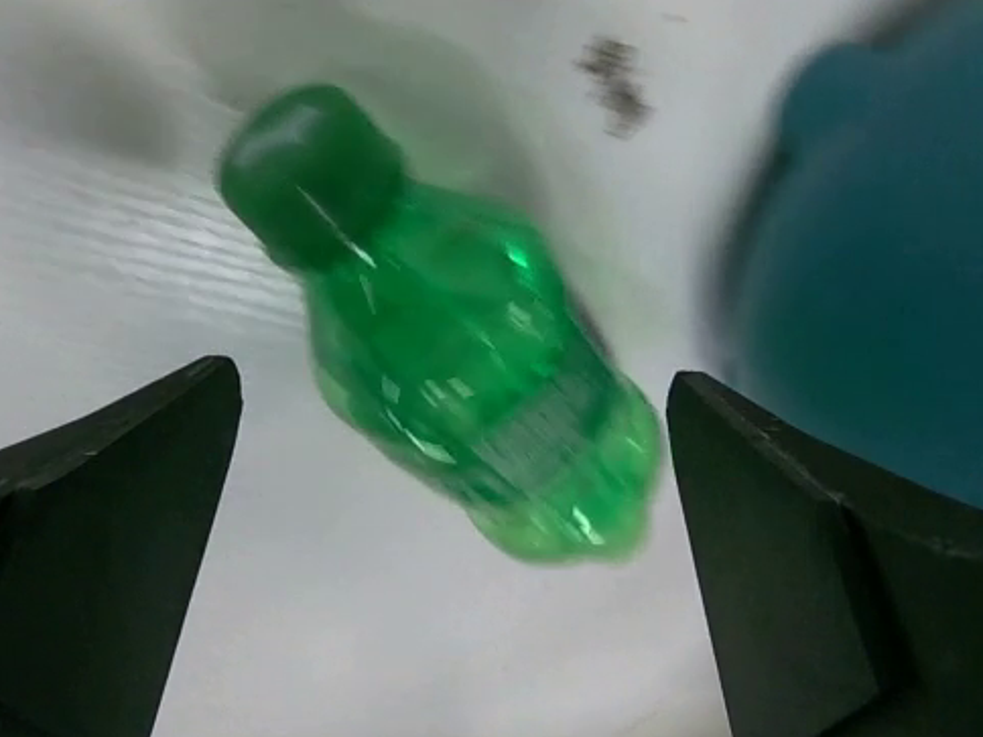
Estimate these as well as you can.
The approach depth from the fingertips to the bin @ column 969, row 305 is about 0.020 meters.
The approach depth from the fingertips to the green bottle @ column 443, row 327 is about 0.009 meters.
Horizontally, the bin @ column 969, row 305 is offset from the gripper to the right.
